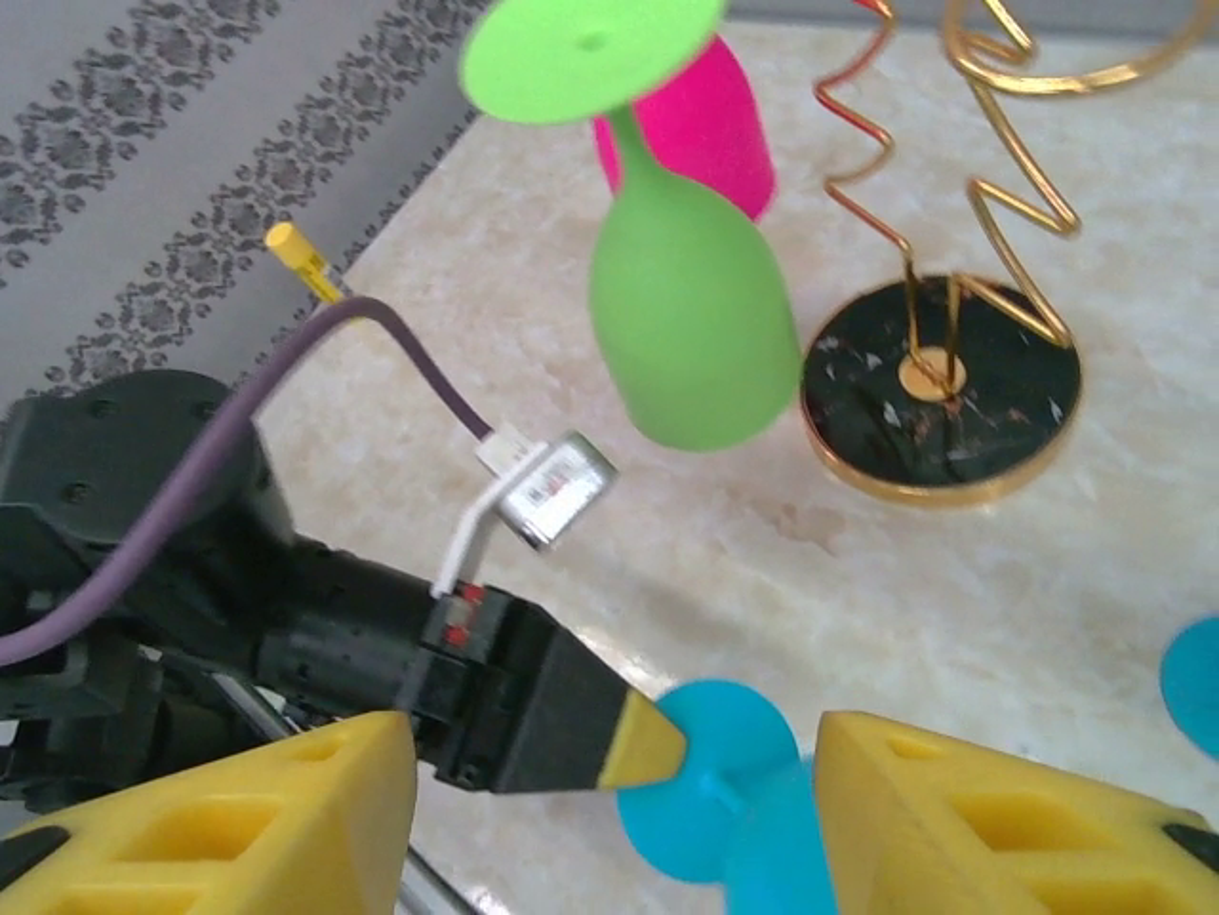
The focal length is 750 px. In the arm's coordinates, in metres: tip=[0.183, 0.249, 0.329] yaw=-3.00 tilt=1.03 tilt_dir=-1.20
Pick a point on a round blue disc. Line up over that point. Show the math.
Round blue disc: pixel (679, 820)
Where the gripper would land: (851, 868)
Gap right in the image: about -0.046 m
Gap up in the image: about 0.011 m
Image right, in the arm's axes = (cos(yaw), sin(yaw)) = (cos(-3.00), sin(-3.00)) = (-0.990, -0.141)
Image up, in the arm's axes = (-sin(yaw), cos(yaw)) = (0.141, -0.990)
Move = gap right * image right + gap up * image up = -0.046 * (-0.990, -0.141) + 0.011 * (0.141, -0.990) = (0.047, -0.004) m
New position = tip + move = (0.183, 0.249) + (0.047, -0.004) = (0.230, 0.245) m
Distance to move = sqrt(0.047^2 + (-0.004)^2) = 0.047 m
Already lined up (within 0.02 m)? 0.047 >= 0.02, so no
